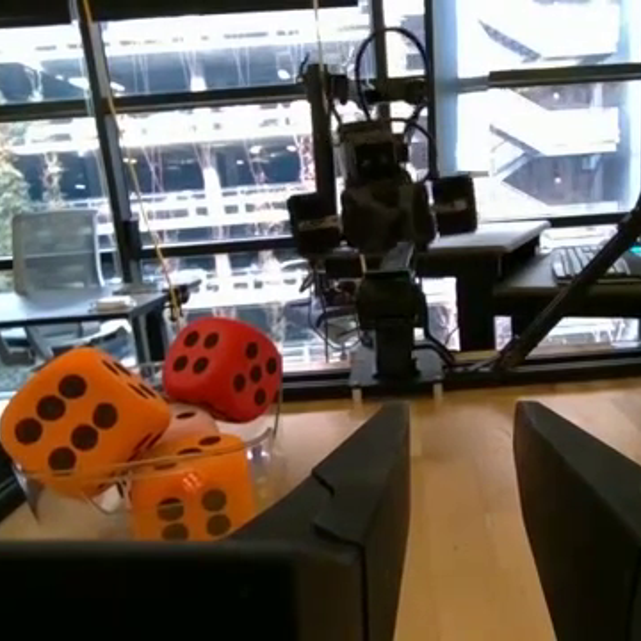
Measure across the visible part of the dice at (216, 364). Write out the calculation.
True size ≈ 10.8 cm
Endpoints: (171, 345), (278, 390)
Size in pixels = sqrt((278 - 171)^2 + (390 - 345)^2) = 116 px
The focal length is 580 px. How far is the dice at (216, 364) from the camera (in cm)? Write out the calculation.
Distance = focal length * true size / size in pixels = 580 * 10.8 / 116 = 54.0 cm
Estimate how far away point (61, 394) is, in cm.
40.0
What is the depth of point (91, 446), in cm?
39.9
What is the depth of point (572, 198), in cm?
290.9
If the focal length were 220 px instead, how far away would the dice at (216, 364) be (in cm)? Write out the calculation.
Distance = focal length * true size / size in pixels = 220 * 10.8 / 116 = 20.5 cm
